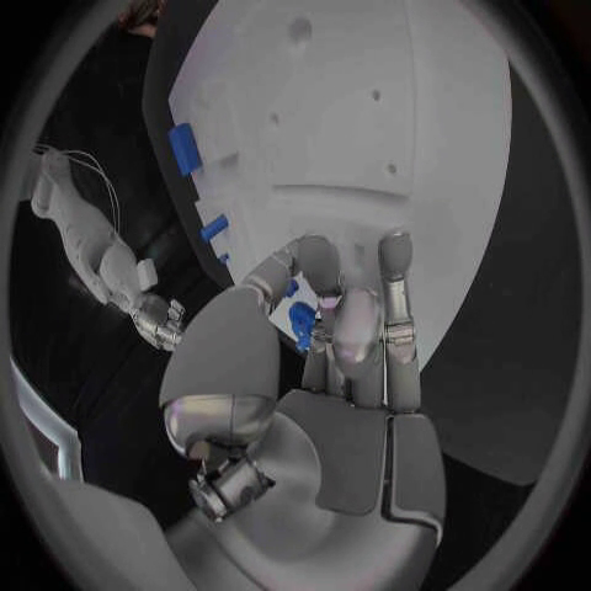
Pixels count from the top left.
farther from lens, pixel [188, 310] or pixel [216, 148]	pixel [188, 310]
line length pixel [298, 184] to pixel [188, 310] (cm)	122
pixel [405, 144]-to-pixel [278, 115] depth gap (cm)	3
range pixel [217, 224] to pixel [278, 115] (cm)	14
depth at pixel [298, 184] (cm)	12
